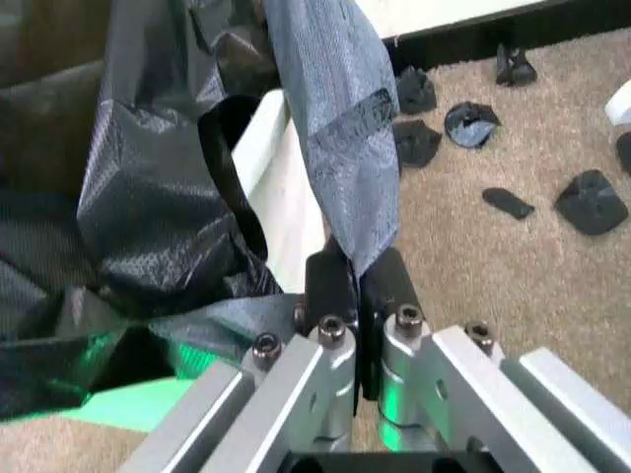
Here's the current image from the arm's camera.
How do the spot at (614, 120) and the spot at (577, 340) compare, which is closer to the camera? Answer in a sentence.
Comparing the spot at (614, 120) with the spot at (577, 340), the nearer to the camera is the spot at (577, 340).

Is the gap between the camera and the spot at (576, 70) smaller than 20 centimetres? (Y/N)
N

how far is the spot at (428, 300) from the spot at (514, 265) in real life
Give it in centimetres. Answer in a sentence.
The direct distance between the spot at (514, 265) and the spot at (428, 300) works out to 9.9 centimetres.

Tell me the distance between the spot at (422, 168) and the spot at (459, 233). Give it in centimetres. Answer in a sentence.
Between the spot at (422, 168) and the spot at (459, 233), the distance is 8.9 centimetres.

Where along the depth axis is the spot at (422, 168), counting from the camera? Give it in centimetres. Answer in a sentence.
The spot at (422, 168) has a depth from the camera of 43.6 centimetres.

